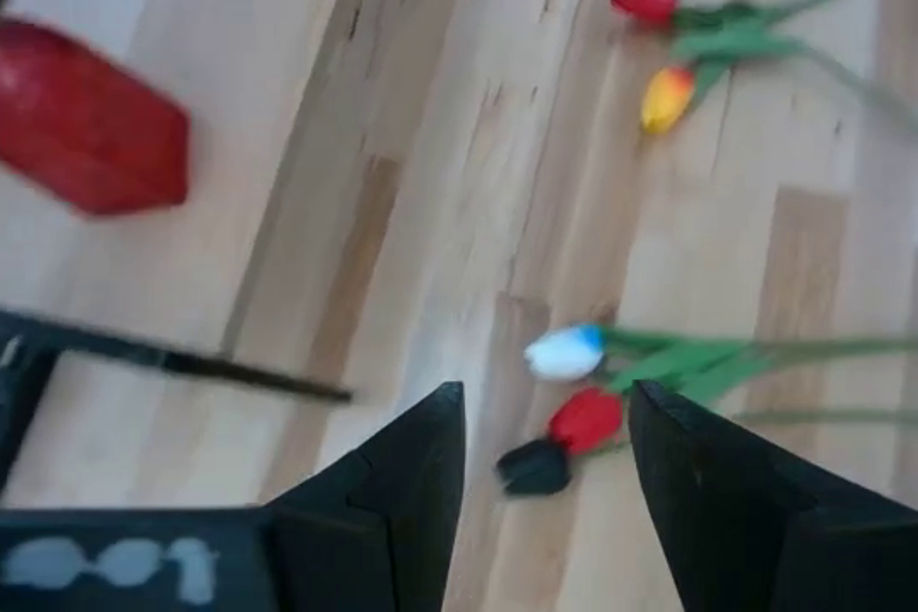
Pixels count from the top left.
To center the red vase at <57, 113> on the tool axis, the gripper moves 18 cm to the left and 5 cm up.
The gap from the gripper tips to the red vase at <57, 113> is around 23 cm.
